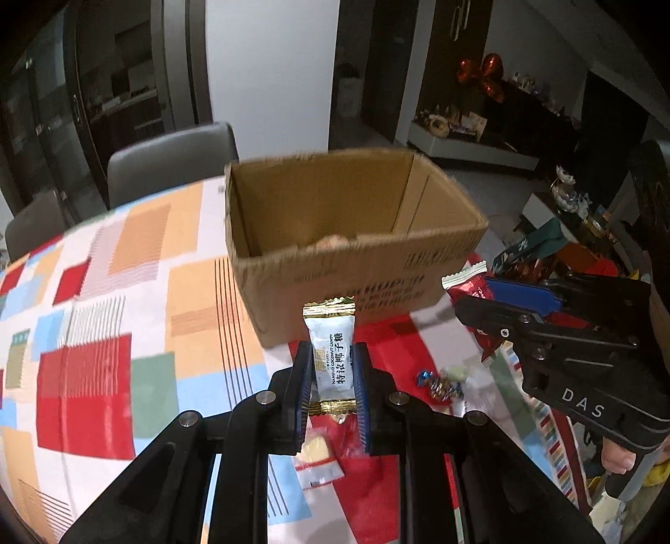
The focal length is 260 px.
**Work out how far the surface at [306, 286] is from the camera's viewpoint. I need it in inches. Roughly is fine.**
Approximately 8in.

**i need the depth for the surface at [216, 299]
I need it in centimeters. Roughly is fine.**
About 32cm from the camera.

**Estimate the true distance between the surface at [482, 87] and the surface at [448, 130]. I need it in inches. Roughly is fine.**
roughly 27in

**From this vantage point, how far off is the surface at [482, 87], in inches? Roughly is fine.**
Depth: 60in.

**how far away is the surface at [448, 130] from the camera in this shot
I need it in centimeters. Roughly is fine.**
It's 173cm away.

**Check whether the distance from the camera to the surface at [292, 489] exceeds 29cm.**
no

